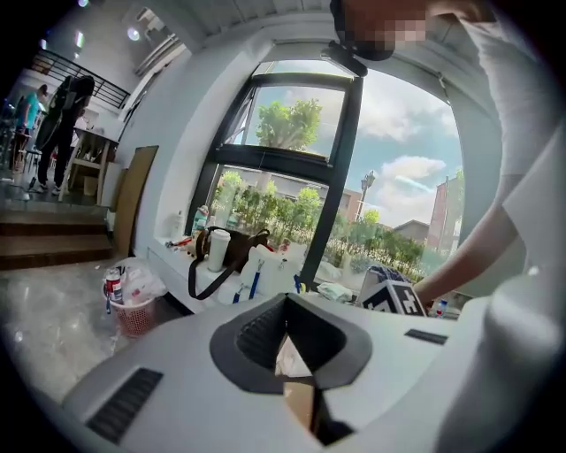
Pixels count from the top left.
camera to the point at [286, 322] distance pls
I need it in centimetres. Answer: 9.4 centimetres.
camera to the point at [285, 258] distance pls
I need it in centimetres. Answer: 51.2 centimetres.
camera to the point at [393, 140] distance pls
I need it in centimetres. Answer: 58.3 centimetres.
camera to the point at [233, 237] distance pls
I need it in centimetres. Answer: 68.0 centimetres.
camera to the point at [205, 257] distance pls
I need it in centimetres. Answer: 64.3 centimetres.
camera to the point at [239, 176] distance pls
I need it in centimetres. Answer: 90.2 centimetres.
